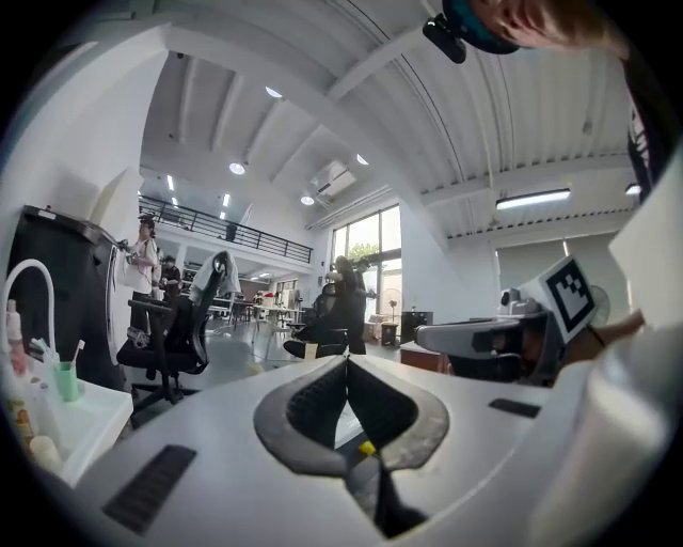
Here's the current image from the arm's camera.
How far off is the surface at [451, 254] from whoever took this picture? About 354 cm from the camera.
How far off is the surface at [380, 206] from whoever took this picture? About 542 cm from the camera.
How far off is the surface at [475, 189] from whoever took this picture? About 167 cm from the camera.
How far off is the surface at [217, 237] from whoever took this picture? About 466 cm from the camera.
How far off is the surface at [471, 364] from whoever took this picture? About 12 cm from the camera.
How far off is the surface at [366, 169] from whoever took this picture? About 503 cm from the camera.
